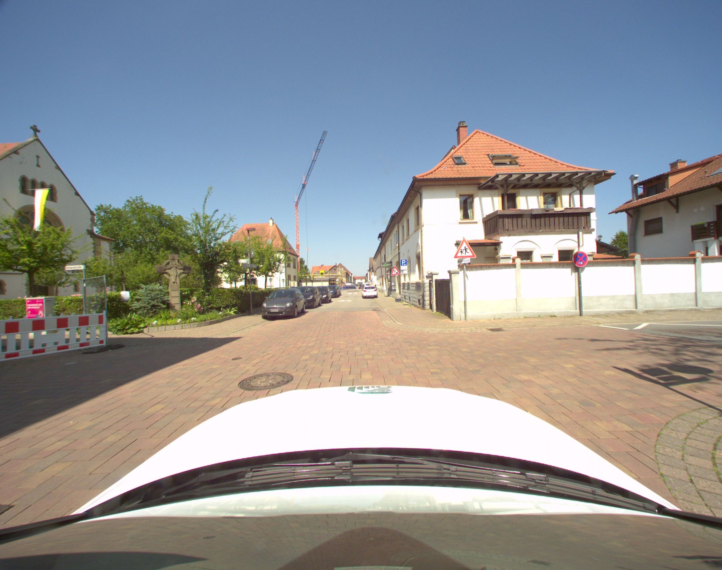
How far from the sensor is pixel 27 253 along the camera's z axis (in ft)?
37.8

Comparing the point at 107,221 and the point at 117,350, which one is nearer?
the point at 117,350

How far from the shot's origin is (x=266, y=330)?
32.5 ft

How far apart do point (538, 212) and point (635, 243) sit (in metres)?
17.4

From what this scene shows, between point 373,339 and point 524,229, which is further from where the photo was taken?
point 524,229

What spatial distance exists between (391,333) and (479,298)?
13.0 ft

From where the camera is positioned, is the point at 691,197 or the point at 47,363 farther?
the point at 691,197

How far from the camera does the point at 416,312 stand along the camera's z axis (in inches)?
543

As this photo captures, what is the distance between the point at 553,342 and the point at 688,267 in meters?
9.02

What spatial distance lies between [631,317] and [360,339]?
969 cm

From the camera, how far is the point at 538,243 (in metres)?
12.8

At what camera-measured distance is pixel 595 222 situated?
1434cm

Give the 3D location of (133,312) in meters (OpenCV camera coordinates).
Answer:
(-10.08, 1.24, 11.69)

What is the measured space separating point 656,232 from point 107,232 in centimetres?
7476

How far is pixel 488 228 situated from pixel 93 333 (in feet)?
56.9

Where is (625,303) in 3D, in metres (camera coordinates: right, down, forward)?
(9.75, 0.76, 10.17)

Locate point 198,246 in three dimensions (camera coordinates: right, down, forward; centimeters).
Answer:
(-756, -164, 1220)

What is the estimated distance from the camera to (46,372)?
541cm

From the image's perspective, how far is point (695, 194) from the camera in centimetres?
1853

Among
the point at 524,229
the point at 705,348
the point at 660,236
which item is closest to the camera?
the point at 705,348

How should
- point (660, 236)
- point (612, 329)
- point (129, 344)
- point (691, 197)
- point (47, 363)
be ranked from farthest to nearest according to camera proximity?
1. point (660, 236)
2. point (691, 197)
3. point (129, 344)
4. point (612, 329)
5. point (47, 363)

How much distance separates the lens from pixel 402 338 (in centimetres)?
749

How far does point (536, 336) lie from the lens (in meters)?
7.01
